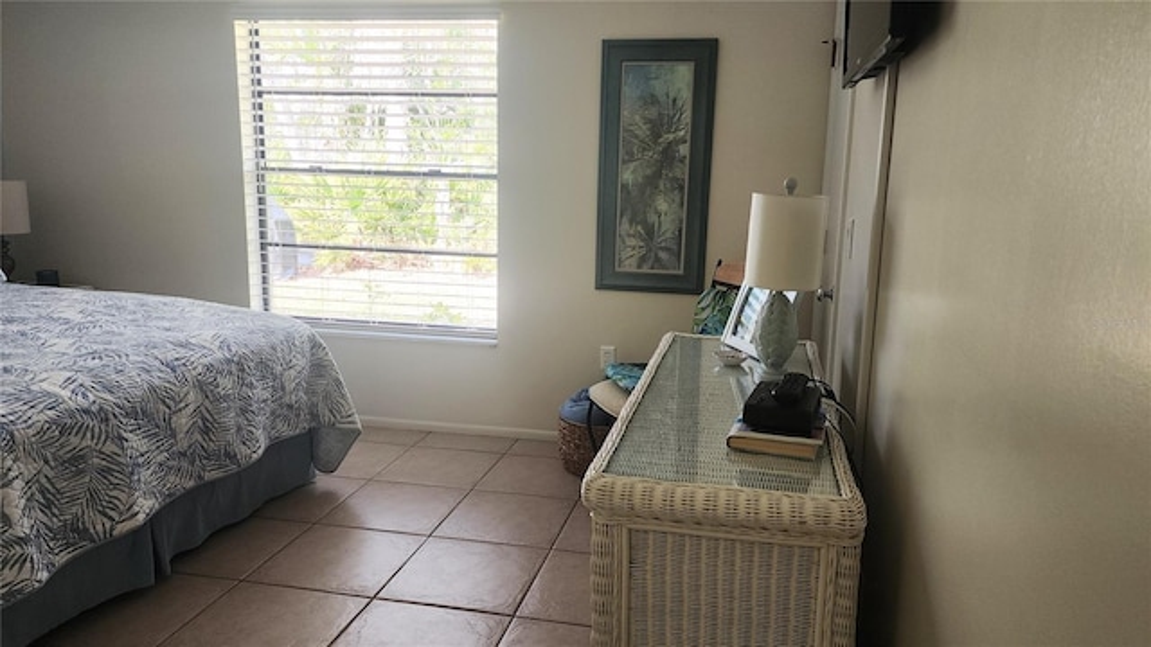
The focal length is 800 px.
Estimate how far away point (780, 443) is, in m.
1.587
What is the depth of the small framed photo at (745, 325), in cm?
232.8
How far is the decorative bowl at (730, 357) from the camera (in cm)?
230.7
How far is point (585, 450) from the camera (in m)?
3.363
